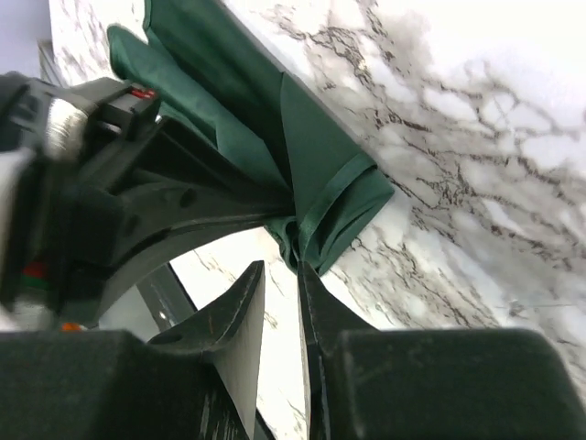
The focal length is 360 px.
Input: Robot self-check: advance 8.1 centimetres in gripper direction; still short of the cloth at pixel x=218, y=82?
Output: Yep
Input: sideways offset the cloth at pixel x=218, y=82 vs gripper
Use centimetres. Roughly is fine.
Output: Left by 4 centimetres
